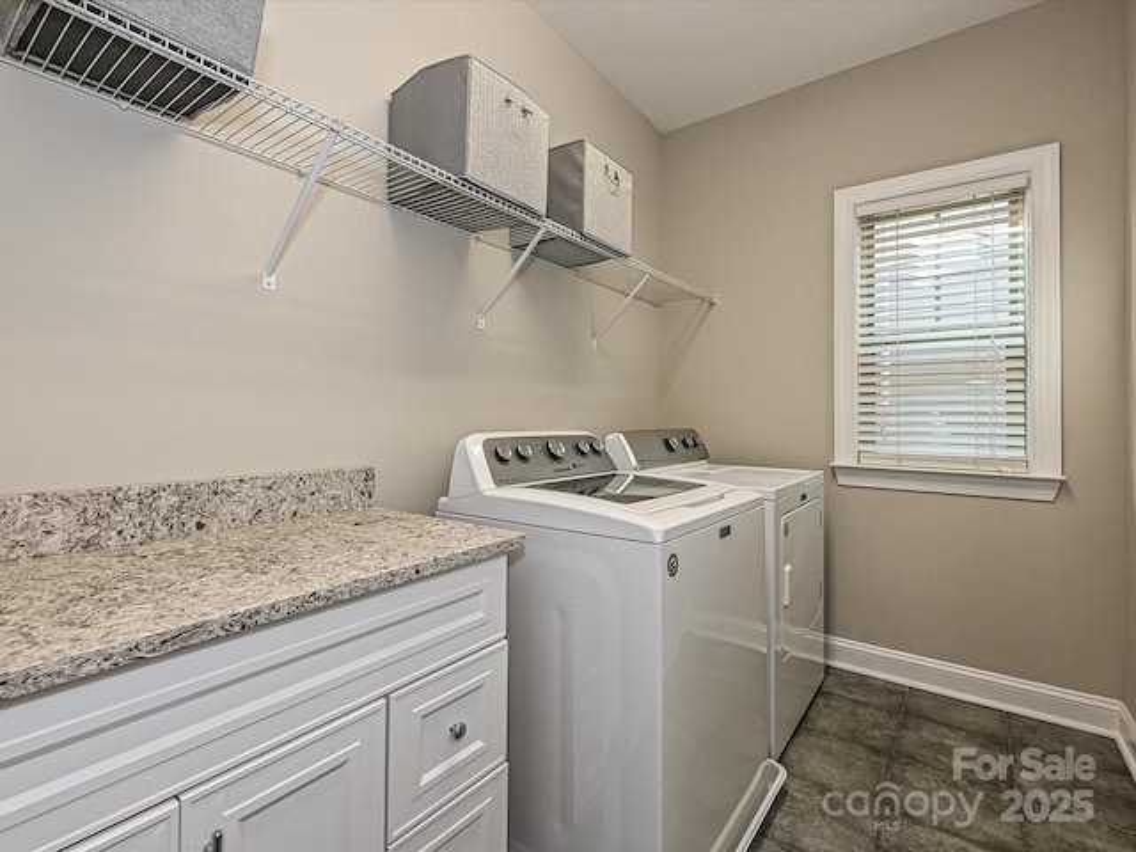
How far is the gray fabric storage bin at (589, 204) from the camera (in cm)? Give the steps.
Edge pixels: (551, 148), (628, 255)
Actual span ≈ 44.1 cm
Span in pixels = √((628 − 551)² + (255 − 148)²) = 132 px
Focal length ≈ 560 px
Depth = focal length × actual span / span in pixels = 560 × 44.1 / 132 = 187.1 cm
